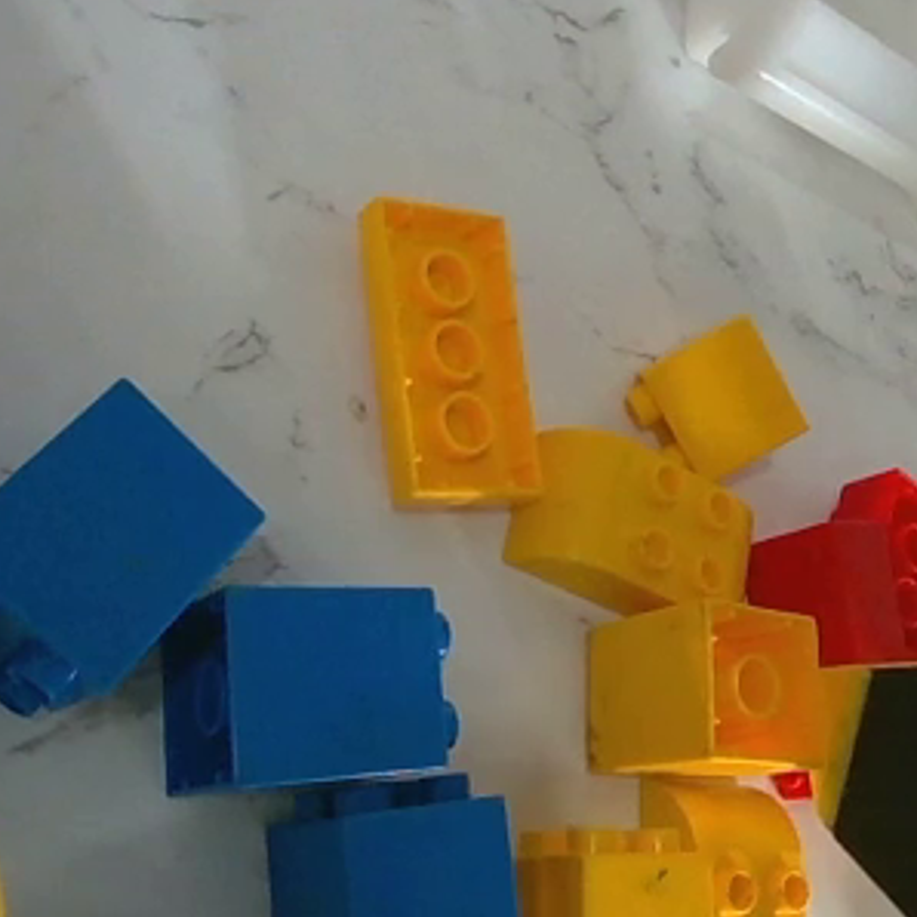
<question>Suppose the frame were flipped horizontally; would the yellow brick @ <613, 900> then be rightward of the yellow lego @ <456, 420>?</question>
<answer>no</answer>
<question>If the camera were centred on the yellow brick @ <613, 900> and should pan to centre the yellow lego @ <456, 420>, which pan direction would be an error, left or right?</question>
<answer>right</answer>
